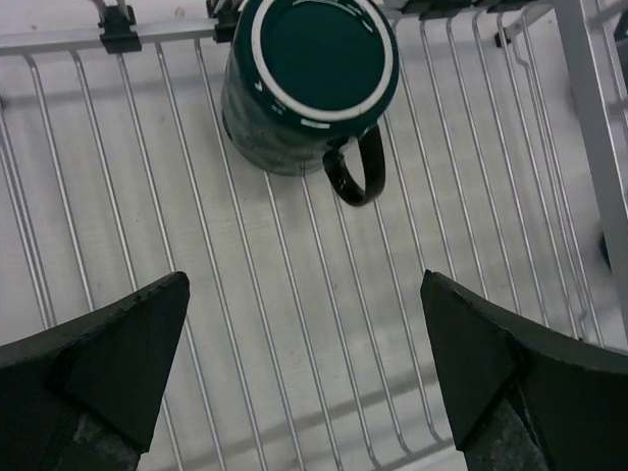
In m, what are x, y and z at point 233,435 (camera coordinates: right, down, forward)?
(-0.058, 0.145, 0.287)

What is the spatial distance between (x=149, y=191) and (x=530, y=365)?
0.271m

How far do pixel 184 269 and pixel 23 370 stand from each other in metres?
0.218

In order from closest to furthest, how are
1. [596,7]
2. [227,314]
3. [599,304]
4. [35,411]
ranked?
[35,411] → [596,7] → [227,314] → [599,304]

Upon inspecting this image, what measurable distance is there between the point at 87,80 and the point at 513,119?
0.349 m

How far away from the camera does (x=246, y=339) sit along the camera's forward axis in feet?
0.965

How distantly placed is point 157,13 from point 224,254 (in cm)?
18.5

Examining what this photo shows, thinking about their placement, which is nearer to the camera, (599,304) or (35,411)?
(35,411)

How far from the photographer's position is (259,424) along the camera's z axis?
292mm

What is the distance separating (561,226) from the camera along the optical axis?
0.364 m

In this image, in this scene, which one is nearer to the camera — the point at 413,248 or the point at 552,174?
the point at 413,248

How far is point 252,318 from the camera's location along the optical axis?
0.296 m

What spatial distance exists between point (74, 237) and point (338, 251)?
7.38 inches

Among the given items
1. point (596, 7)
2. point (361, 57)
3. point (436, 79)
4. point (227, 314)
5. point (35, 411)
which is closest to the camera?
point (35, 411)

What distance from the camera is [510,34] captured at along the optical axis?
35.0cm

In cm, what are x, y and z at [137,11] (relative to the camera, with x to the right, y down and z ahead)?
(-13.0, -16.4, 29.2)

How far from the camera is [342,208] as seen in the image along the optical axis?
31.9cm

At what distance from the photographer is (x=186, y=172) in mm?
292

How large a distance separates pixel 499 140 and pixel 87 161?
13.30 inches

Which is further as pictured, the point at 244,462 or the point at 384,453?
the point at 384,453

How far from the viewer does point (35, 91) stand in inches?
10.72

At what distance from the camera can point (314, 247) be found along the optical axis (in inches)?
12.26

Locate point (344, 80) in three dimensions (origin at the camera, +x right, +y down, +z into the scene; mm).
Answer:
(14, -73, 186)
